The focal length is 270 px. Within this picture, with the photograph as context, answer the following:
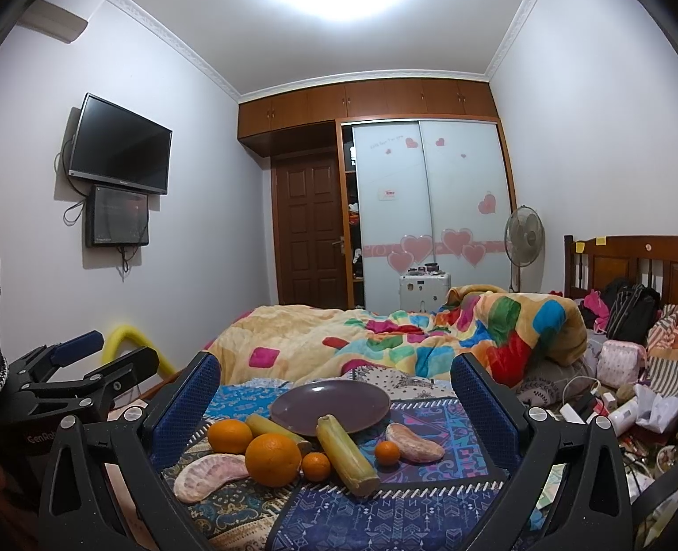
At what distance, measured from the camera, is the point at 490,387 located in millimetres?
83

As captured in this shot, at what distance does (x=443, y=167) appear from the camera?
2092mm

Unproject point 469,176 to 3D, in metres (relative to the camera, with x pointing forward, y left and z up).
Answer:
(2.053, -1.120, 0.850)

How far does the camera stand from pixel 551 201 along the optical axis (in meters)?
1.414

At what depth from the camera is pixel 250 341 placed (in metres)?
0.864

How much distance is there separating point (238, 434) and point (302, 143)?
287.0cm

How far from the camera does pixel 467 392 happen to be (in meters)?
0.096

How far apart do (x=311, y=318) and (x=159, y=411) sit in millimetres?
1081

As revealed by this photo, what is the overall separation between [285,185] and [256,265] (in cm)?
96.7

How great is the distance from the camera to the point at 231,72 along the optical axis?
1.817 m

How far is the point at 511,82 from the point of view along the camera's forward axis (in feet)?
4.867

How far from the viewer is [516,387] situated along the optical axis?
568 mm

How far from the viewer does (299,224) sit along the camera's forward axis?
115.90 inches

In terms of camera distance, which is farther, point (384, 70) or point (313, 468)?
point (384, 70)

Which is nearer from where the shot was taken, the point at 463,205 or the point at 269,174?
the point at 463,205

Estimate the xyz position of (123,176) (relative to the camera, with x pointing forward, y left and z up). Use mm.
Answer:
(999, 1087, 508)

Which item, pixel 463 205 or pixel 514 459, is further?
pixel 463 205

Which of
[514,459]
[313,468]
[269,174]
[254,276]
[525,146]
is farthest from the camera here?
[269,174]

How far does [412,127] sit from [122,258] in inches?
94.07

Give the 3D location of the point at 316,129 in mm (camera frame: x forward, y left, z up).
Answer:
(2342, 214, 1388)

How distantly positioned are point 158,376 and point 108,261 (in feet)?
2.340

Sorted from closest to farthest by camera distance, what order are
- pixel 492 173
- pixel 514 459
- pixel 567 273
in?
pixel 514 459 < pixel 567 273 < pixel 492 173

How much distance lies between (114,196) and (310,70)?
1.999 m
